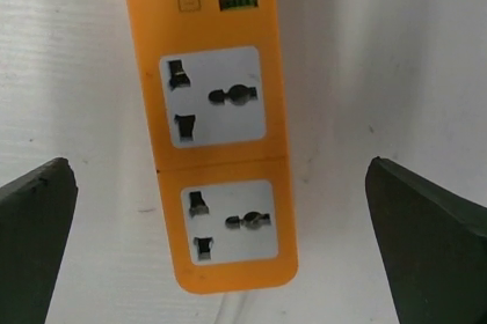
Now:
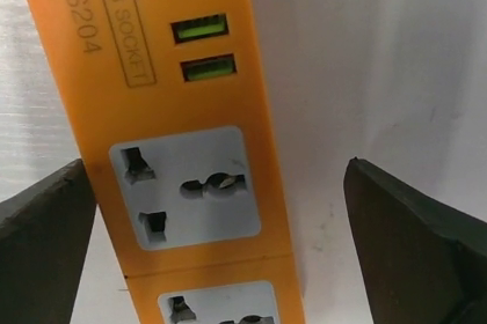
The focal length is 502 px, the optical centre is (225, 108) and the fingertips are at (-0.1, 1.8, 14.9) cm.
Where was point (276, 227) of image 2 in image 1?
[277, 132]
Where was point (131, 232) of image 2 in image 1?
[167, 131]
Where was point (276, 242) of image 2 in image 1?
[276, 145]
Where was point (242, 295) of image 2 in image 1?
[247, 192]
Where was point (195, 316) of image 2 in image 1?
[208, 210]
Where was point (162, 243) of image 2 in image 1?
[190, 142]
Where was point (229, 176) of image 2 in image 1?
[245, 88]
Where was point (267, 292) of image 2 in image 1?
[266, 190]
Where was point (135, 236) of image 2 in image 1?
[169, 135]
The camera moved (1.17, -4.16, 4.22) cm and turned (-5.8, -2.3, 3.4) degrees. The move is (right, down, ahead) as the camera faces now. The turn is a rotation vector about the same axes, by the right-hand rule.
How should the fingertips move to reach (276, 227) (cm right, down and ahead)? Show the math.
Match in image 1: (277, 132)
Lens distortion: small
With the camera's turn undone = (277, 132) rotated by (5.8, 2.3, -3.4) degrees = (297, 77)
Parallax in y = 77 - 227 = -150 px
Pixels from centre = 77 - 108 = -31 px
Depth = (focal length × move down - pixels from centre × move ahead) / parallax = (502 × (-4.16) - (-31) × 4.22) / (-150) = (-2088.32 - (-130.82)) / (-150) = -1957.5 / (-150) = 13.1 cm
Right of the camera = (x - centre x) × depth / focal length = (276 - 225) × 13.1 / 502 = 1.3 cm
Down from the camera = (y - centre y) × depth / focal length = (227 - 108) × 13.1 / 502 = 3.1 cm
From the fingertips = (right, down, depth) - fingertips = (1.3, 3.1, 13.1) - (-0.1, 1.8, 14.9) = (1.4, 1.3, -1.8) cm
Between the fingers? yes
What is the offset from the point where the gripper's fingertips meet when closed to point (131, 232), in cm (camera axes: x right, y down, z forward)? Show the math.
Match in image 1: (167, 131)
Lens distortion: small
With the camera's turn undone = (167, 131) rotated by (5.8, 2.3, -3.4) degrees = (187, 83)
Parallax in y = 83 - 232 = -149 px
Pixels from centre = 83 - 108 = -25 px
Depth = (focal length × move down - pixels from centre × move ahead) / parallax = (502 × (-4.16) - (-25) × 4.22) / (-149) = (-2088.32 - (-105.5)) / (-149) = -1982.82 / (-149) = 13.3 cm
Right of the camera = (x - centre x) × depth / focal length = (131 - 225) × 13.3 / 502 = -2.5 cm
Down from the camera = (y - centre y) × depth / focal length = (232 - 108) × 13.3 / 502 = 3.3 cm
From the fingertips = (right, down, depth) - fingertips = (-2.5, 3.3, 13.3) - (-0.1, 1.8, 14.9) = (-2.4, 1.5, -1.6) cm
Between the fingers? maybe
